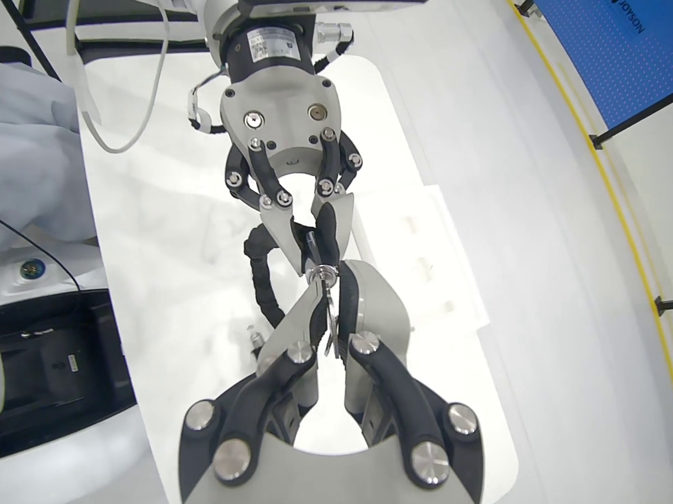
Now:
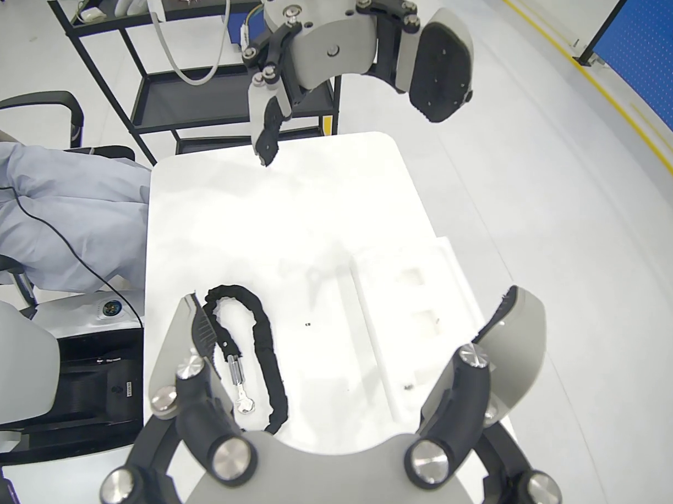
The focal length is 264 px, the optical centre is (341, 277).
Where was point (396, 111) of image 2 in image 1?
hidden
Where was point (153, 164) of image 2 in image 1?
[49, 72]
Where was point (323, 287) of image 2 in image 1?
hidden
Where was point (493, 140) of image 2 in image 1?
[441, 82]
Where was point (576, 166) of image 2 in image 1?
[508, 119]
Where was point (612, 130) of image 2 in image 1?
[540, 86]
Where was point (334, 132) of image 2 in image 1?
hidden
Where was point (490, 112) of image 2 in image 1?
[438, 50]
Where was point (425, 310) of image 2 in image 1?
[420, 258]
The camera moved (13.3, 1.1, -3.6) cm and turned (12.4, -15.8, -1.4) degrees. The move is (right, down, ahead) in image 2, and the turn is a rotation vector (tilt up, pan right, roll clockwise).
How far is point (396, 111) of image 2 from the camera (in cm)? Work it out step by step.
Same point in image 1: hidden, so can't triangulate
Depth by eye ≈ 172.1 cm
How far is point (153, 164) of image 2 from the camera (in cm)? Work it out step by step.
Same point in image 1: (49, 72)
Lens distortion: too large to triangulate
Depth by eye ≈ 101.7 cm
